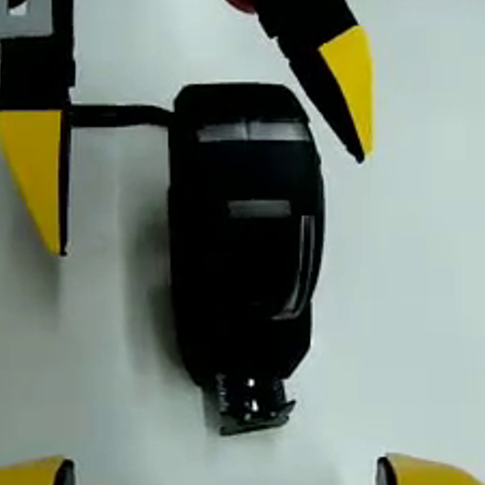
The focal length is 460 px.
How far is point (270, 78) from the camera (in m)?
0.299
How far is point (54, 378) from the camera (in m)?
0.161
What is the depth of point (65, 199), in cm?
13.9
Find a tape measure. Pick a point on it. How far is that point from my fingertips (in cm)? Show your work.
Where the fingertips would meet: pixel (241, 456), depth ~ 12.5 cm
Tape measure: pixel (246, 242), depth ~ 12.2 cm
Forward = object depth - fingertip depth = 12.2 - 12.5 = -0.3 cm
Right of the fingertips ~ 0.1 cm
Down from the fingertips ~ -6.3 cm
Total distance = sqrt(forward**2 + right**2 + down**2) = sqrt((-0.3)**2 + 0.1**2 + (-6.3)**2) = 6.3 cm
